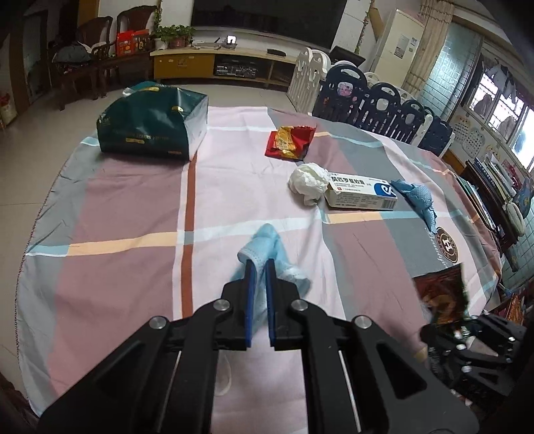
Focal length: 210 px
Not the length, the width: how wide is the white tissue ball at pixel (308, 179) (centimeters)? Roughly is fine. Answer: 5 centimeters
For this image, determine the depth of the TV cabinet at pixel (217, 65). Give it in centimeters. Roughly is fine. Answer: 163 centimeters
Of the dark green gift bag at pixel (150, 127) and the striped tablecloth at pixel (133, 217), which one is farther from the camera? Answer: the dark green gift bag
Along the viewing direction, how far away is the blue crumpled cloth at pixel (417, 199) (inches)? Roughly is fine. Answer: 12 inches
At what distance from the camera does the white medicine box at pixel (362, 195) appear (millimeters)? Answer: 254 millimeters
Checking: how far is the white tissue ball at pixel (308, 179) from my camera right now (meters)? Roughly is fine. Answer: 0.23 meters
